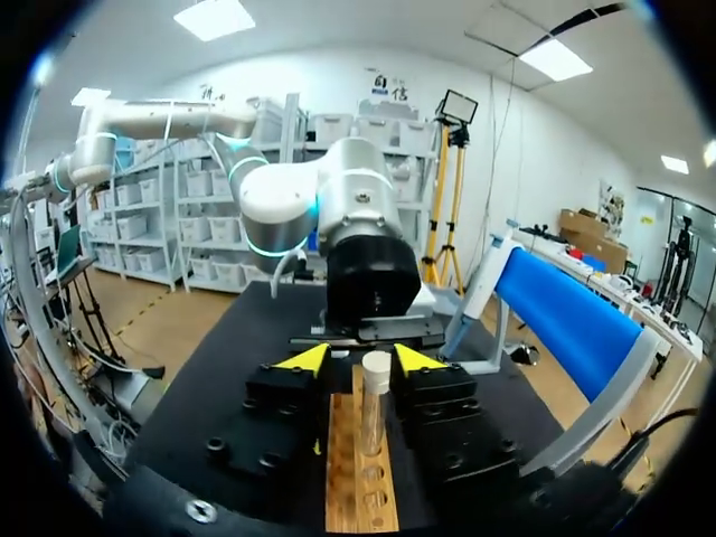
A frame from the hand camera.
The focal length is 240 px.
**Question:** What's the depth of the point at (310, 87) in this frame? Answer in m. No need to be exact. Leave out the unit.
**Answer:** 1.9

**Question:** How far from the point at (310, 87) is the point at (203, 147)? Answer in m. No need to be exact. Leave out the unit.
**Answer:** 1.2

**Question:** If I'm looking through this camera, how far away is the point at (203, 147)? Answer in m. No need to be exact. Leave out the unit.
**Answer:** 1.6

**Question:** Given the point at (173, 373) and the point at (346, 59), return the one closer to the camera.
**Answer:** point at (173, 373)

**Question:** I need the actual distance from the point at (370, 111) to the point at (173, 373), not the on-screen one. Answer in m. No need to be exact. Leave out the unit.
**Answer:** 2.7

